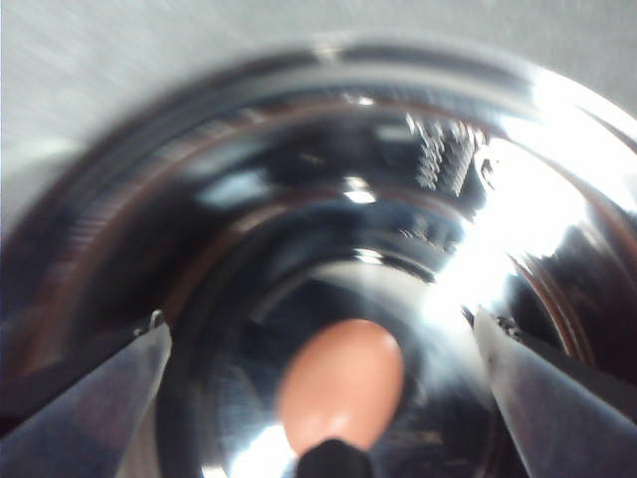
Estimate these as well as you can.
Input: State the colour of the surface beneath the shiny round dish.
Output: The surface is grey.
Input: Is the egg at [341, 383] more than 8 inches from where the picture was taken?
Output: no
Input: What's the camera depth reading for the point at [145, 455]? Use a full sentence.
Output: Looking through the camera, the point at [145, 455] is about 7.4 inches away.
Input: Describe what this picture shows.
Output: A gripper's fingers reach over a shiny metal bowl or dish holding a smooth, orange-brown, egg-shaped object, with a grey surface around it.
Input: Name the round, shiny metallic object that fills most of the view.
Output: It looks like a polished metal bowl or dish.
